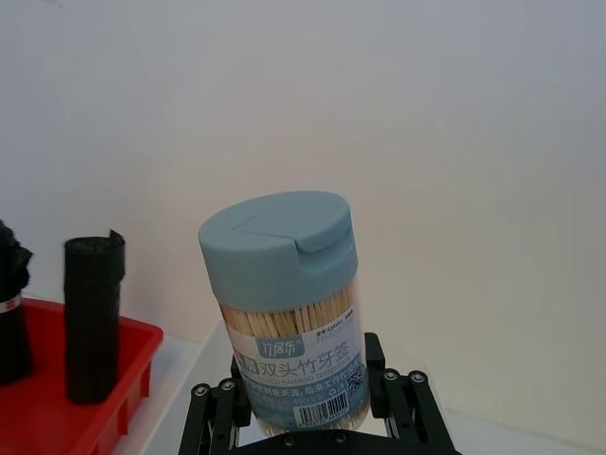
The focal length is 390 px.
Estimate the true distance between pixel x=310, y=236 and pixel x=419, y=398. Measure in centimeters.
7.4 cm
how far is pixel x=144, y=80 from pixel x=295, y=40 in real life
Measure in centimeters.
15.9 cm
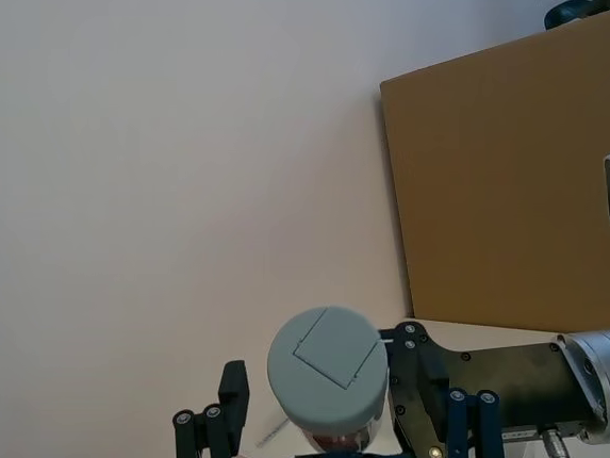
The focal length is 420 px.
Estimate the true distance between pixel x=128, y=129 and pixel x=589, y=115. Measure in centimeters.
67.8 cm
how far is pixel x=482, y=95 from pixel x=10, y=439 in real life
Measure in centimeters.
81.4 cm
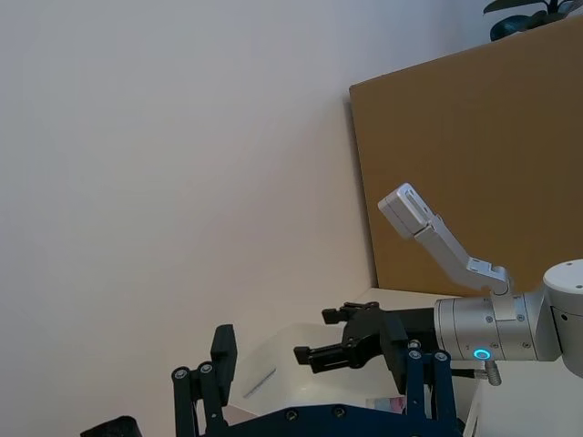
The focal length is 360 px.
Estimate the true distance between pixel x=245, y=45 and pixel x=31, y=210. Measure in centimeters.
43.7 cm
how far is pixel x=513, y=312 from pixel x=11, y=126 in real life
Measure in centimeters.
52.0 cm
